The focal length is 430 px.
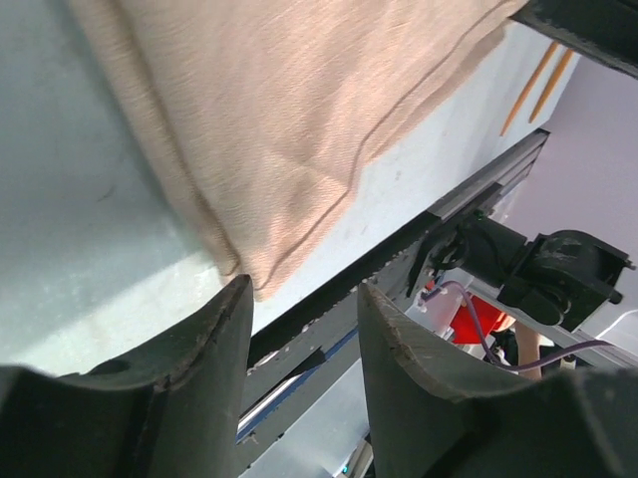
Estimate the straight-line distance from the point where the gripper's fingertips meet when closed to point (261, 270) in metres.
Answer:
0.029

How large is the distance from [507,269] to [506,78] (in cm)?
18.3

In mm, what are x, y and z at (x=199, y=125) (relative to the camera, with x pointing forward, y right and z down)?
(120, -34, -32)

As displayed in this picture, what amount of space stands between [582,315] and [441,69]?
28.9 cm

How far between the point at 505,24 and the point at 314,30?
0.608 feet

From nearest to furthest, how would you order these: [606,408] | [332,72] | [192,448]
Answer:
[606,408] → [192,448] → [332,72]

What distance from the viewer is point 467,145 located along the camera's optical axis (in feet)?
1.174

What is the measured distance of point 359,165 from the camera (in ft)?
0.662

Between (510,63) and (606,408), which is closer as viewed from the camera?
(606,408)

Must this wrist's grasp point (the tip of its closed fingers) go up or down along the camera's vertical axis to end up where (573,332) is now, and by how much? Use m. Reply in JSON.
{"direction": "down", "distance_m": 0.070}

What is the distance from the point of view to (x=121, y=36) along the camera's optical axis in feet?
0.303

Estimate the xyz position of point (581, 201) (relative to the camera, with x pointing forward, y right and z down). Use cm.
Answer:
(67.6, 41.1, -5.9)

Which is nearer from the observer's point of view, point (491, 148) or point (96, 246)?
point (96, 246)

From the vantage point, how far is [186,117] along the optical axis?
0.378 feet

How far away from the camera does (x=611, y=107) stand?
60.3 centimetres

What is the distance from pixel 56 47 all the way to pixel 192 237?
0.241 ft

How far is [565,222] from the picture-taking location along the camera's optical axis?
27.69 inches

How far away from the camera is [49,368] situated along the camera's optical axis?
126 millimetres

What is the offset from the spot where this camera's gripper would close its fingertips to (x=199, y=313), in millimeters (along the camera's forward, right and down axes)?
(-43, -25, 0)

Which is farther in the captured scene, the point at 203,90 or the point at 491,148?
the point at 491,148

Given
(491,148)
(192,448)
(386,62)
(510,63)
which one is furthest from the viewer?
(491,148)

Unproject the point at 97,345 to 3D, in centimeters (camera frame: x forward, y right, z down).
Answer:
(13.7, -7.2, 3.5)

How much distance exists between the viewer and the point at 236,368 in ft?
0.348

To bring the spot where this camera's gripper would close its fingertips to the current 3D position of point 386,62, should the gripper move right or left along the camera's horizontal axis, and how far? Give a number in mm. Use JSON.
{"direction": "right", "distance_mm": 33}

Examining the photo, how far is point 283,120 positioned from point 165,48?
0.054 metres

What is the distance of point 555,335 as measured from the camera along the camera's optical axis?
0.429 m
